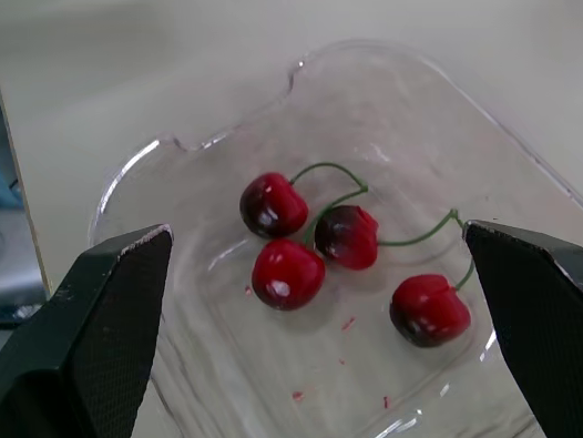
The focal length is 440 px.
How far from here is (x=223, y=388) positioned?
0.645 ft

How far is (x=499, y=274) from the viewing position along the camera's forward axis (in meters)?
0.089

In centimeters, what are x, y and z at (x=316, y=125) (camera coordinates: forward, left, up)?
(24.4, -1.4, 5.2)

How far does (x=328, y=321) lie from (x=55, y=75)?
0.224m

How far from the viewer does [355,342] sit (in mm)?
201

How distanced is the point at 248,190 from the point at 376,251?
67mm

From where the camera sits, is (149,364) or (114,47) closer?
(149,364)

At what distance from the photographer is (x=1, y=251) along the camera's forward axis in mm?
374

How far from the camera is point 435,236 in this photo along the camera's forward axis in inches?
8.50

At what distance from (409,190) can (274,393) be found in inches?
4.65

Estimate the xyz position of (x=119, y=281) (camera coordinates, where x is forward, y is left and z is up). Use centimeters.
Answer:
(7.2, 2.8, -1.0)

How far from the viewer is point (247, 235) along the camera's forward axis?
0.221 metres

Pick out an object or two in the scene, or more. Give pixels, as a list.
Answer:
- clear bowl [292, 379]

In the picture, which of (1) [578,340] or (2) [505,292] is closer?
(1) [578,340]

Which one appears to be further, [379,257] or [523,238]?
[379,257]

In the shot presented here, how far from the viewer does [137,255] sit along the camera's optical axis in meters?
0.082

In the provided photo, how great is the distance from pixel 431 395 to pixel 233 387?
8.7 cm

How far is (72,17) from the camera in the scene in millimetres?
285
